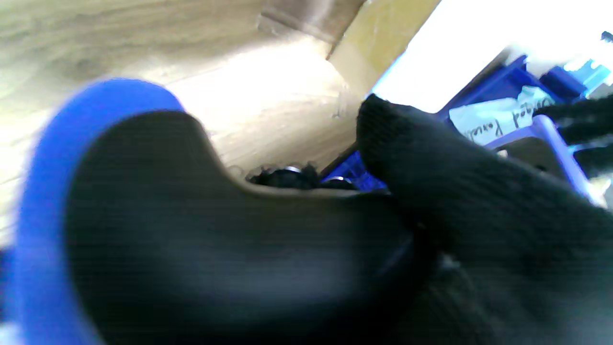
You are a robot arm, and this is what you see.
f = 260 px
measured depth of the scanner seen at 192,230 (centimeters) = 5.3
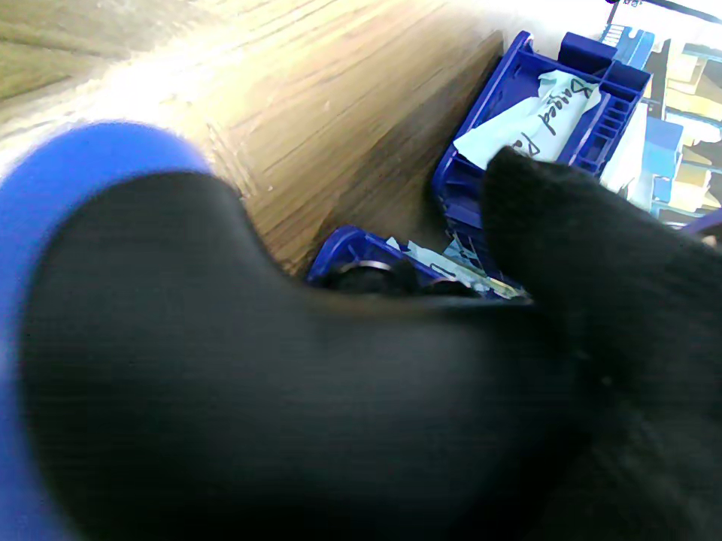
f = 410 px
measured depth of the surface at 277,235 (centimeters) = 25.6
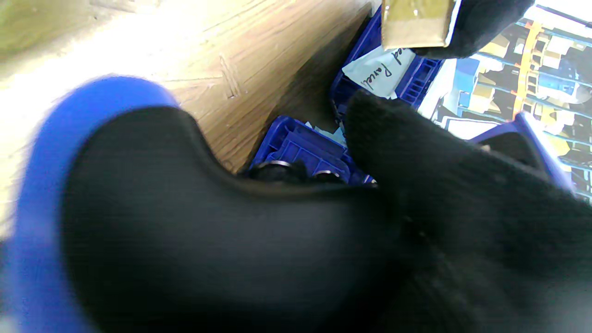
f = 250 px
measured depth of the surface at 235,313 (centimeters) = 4.8
